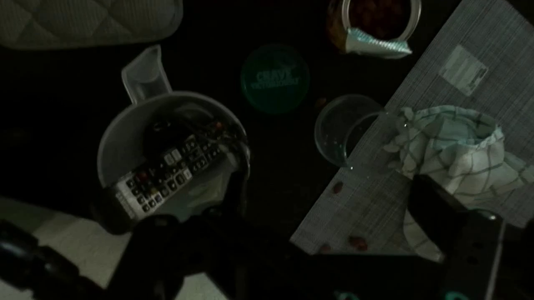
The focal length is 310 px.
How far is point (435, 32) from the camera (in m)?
0.388
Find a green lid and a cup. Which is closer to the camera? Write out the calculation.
Green lid: at (275, 79), depth ≈ 37.2 cm
Cup: at (118, 142), depth ≈ 27.3 cm
Depths: 27.3 < 37.2
Answer: cup
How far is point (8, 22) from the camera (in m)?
0.315
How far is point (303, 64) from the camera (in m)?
0.373
